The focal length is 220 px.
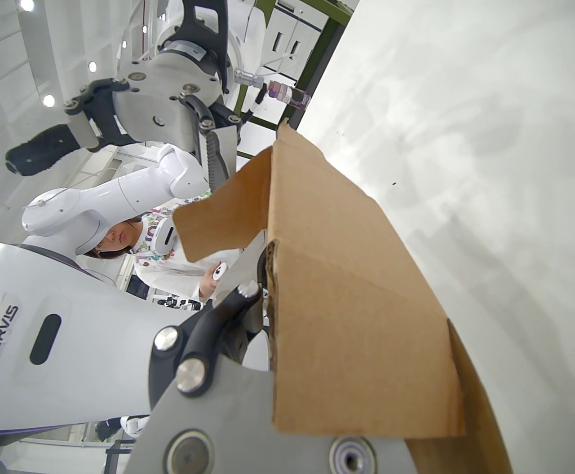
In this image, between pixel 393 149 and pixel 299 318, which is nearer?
pixel 299 318

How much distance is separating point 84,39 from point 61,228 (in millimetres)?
5611

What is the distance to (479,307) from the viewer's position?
152 mm

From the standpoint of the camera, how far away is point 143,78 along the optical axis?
0.456 ft

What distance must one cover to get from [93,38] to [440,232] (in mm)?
6235

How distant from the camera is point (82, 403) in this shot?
0.282 m

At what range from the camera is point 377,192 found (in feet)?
0.903

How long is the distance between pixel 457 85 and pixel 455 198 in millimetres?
111

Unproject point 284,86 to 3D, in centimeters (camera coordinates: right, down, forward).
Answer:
(0.4, -56.2, 89.2)

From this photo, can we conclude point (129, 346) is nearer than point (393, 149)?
No

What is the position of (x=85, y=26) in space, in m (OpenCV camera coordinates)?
(-3.599, -3.528, 3.454)

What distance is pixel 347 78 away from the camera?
382 mm

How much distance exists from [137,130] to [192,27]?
0.093 metres

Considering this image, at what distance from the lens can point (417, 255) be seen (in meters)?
0.209

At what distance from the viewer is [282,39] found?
1196 millimetres

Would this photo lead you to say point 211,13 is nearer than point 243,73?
Yes

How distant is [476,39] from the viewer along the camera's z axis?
17.8 centimetres

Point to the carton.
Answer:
(350, 313)
